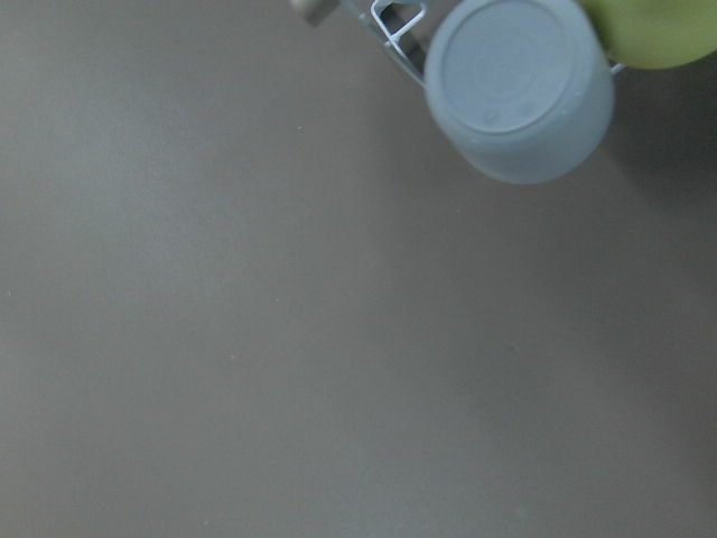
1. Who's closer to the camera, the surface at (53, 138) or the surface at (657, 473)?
surface at (657, 473)
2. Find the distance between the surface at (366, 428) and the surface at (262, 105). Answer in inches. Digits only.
9.8
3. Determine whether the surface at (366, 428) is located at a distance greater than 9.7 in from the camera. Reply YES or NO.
YES
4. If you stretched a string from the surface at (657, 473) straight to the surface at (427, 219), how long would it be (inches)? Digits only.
8.4
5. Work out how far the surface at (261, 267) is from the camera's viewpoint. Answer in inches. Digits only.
15.7
